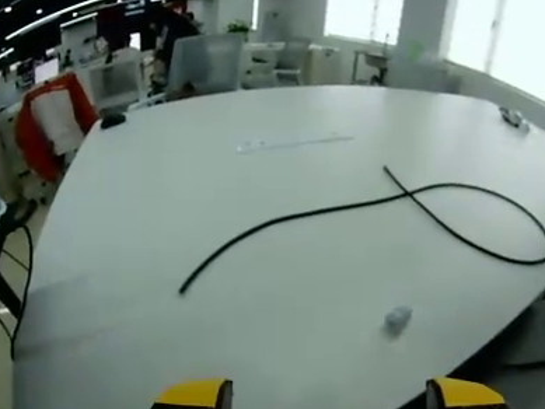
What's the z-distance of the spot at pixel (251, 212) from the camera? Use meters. Approximately 0.471 m.
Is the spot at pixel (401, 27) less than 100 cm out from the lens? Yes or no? No.
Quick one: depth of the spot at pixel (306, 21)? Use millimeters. Approximately 4032 mm.
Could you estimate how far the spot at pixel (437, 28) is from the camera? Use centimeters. Approximately 211.9 cm.
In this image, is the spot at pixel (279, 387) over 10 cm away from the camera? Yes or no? Yes.
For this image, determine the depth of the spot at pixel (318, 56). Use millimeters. Approximately 3042 mm.
